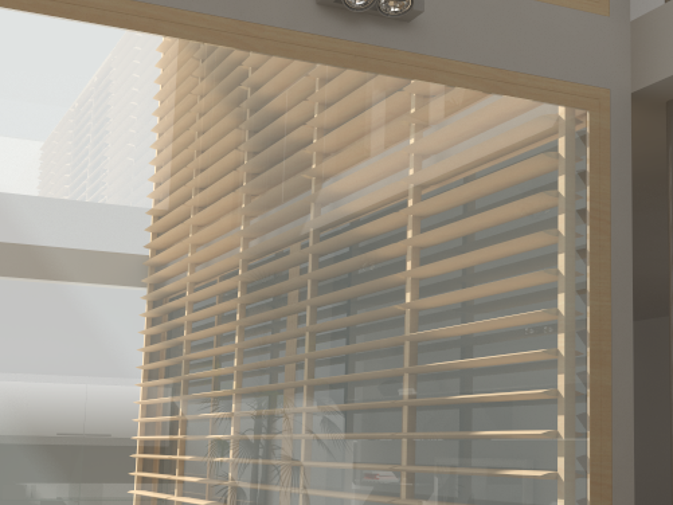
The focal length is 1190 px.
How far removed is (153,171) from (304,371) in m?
0.81

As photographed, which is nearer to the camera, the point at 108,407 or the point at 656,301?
the point at 108,407

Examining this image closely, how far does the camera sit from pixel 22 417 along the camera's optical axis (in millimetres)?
3633

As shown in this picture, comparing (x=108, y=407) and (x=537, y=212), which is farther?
(x=537, y=212)

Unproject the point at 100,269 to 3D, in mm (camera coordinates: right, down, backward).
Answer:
(-725, 51, -3779)

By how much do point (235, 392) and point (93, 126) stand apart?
0.95 meters

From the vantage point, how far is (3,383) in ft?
11.9

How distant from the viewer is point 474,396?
13.8 feet

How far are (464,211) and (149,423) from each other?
52.8 inches

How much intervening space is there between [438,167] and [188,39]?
98cm

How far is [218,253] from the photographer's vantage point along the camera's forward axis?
12.9 ft

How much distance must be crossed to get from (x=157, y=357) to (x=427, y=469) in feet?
3.30

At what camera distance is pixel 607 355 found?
14.6 feet

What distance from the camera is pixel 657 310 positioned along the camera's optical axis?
11641 mm

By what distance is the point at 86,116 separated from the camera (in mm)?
3829

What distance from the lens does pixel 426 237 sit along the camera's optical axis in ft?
13.8

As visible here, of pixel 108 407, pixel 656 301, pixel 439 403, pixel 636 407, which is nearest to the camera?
pixel 108 407

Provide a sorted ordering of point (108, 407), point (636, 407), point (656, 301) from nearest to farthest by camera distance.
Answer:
point (108, 407) → point (656, 301) → point (636, 407)

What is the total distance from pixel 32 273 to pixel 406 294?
1.24m

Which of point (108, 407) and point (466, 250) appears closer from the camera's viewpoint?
point (108, 407)

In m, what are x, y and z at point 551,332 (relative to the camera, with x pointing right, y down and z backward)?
(0.79, 0.30, -4.36)

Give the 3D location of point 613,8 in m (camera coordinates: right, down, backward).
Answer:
(1.10, -0.98, -4.67)

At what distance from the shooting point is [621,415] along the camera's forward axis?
14.5 feet
